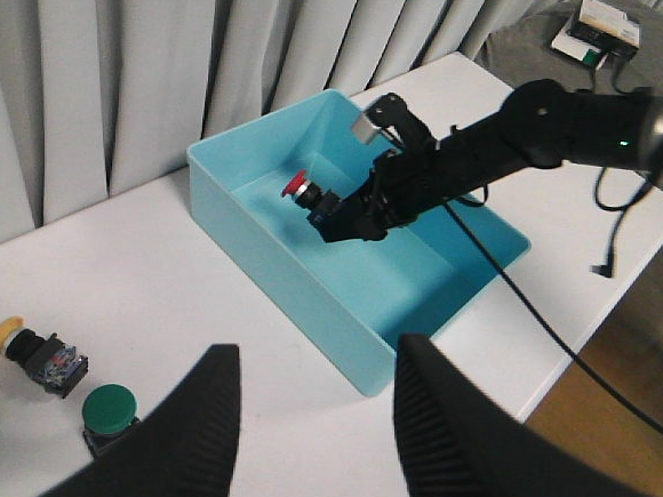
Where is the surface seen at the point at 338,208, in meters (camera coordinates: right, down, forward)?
(0.007, -0.040, 0.558)

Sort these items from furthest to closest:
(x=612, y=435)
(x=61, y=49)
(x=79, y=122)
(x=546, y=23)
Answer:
1. (x=612, y=435)
2. (x=546, y=23)
3. (x=79, y=122)
4. (x=61, y=49)

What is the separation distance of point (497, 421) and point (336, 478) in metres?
0.47

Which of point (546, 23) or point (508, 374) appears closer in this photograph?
point (508, 374)

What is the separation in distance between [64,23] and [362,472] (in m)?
0.45

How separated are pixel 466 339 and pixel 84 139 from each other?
0.46 metres

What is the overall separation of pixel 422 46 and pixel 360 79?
0.20 meters

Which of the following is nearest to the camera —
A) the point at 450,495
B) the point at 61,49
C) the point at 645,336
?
the point at 450,495

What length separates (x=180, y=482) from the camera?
79 millimetres

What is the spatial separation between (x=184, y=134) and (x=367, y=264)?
0.27 metres

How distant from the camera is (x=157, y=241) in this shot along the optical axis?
2.054 ft

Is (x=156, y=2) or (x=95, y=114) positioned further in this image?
(x=95, y=114)

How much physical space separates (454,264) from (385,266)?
94mm

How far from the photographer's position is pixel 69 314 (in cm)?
55.1

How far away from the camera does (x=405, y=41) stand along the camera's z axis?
2.958 ft

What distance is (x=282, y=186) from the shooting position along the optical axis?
71.3 centimetres

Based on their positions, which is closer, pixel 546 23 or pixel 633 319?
pixel 546 23

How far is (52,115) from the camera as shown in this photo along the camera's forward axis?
0.49m

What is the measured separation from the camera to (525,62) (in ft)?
3.77

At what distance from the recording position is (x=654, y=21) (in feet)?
4.76

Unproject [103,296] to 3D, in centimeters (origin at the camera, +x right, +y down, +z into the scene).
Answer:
(-23.1, 4.8, 57.2)

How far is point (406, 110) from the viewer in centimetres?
48.5

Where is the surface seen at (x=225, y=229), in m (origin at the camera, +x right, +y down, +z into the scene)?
(-0.115, -0.021, 0.609)
